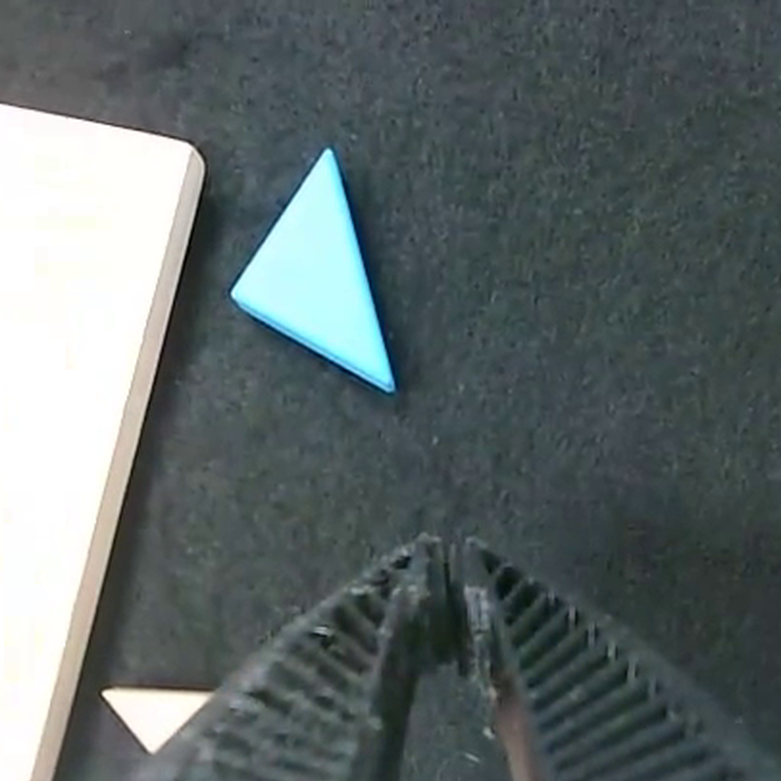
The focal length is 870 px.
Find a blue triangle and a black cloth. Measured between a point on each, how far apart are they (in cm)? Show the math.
Blue triangle: pixel (302, 283), depth ≈ 16.0 cm
Black cloth: pixel (760, 289), depth ≈ 17.2 cm
Gap in the image plane ≈ 8.7 cm
Depth gap = 17.2 - 16.0 = 1.2 cm
Total distance = √(gap in the image plane² + depth gap²) = √(8.7² + 1.2²) = 8.8 cm
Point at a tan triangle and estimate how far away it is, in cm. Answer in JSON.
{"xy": [152, 712], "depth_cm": 14.9}
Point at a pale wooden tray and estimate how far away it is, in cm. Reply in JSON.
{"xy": [50, 220], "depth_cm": 16.1}
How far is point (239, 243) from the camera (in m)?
0.17
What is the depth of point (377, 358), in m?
0.16
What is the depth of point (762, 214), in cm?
17.5
